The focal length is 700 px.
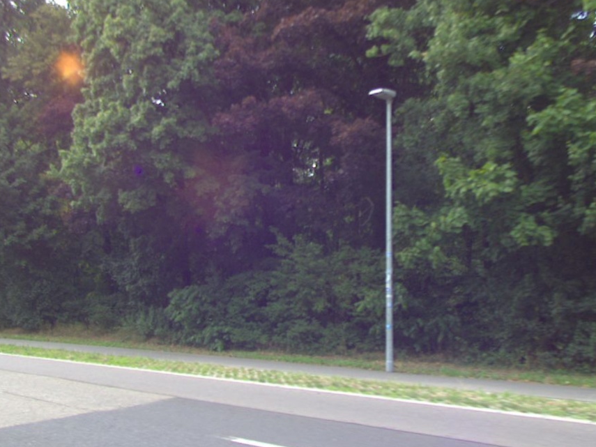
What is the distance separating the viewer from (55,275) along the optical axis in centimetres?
2678

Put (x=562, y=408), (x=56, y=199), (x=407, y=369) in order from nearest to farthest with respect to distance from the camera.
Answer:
1. (x=562, y=408)
2. (x=407, y=369)
3. (x=56, y=199)

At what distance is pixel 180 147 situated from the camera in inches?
743

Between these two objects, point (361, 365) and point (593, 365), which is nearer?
point (593, 365)

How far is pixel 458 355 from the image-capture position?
15492mm

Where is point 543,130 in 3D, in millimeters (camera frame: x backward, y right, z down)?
(-11959, 4036, -1478)

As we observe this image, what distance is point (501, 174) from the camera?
1226 centimetres

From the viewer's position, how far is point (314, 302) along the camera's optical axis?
1752 cm

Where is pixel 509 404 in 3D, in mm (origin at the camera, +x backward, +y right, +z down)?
(-8721, 2636, 2196)

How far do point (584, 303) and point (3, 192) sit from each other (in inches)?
789

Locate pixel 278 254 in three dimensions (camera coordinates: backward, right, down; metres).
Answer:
(-17.89, -0.51, 0.78)

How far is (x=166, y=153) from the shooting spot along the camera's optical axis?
57.3 feet

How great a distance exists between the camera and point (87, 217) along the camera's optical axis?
2339 cm

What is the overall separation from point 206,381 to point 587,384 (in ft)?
20.5

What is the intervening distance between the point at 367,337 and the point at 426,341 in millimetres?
2445

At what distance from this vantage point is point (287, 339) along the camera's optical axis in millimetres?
17840

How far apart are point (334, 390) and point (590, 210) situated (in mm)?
5203

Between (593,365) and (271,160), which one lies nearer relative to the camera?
(593,365)

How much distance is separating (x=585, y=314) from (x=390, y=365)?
3741 mm

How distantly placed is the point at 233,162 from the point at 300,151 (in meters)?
5.43

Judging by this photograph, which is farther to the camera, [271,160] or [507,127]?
[271,160]

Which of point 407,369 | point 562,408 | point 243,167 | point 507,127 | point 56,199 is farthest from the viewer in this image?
point 56,199

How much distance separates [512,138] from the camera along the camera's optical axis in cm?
1284
